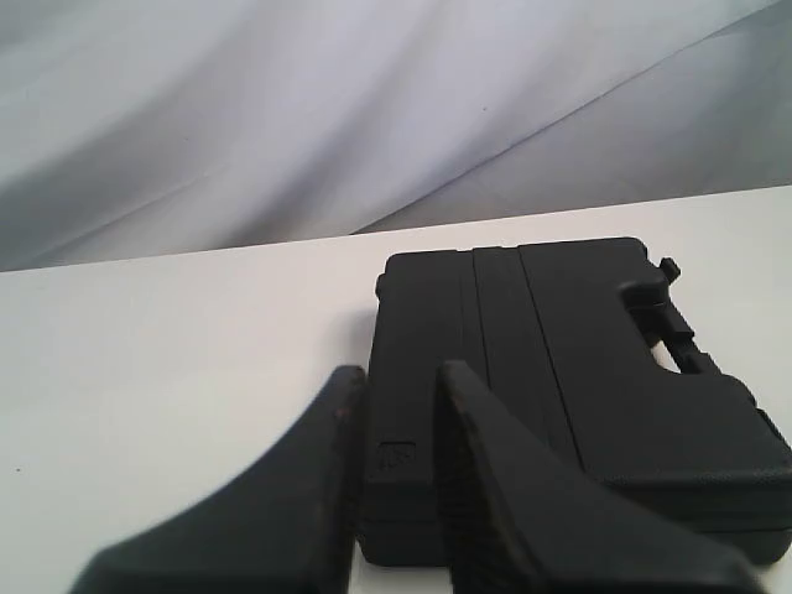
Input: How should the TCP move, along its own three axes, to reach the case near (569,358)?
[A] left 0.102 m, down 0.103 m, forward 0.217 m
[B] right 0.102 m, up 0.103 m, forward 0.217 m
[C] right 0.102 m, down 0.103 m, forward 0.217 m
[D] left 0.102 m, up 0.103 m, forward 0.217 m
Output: C
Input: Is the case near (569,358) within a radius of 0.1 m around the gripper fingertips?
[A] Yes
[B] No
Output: B
